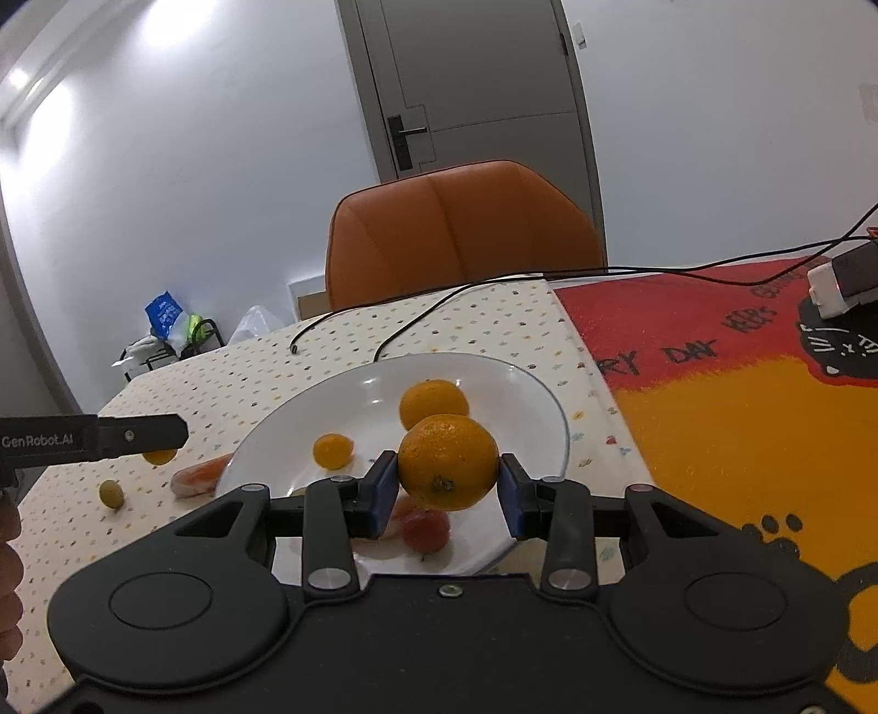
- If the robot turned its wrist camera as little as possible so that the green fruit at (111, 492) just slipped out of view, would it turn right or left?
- Right
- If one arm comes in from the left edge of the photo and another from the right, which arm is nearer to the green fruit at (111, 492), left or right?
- Left
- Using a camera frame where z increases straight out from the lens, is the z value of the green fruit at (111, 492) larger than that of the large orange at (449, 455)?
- Yes
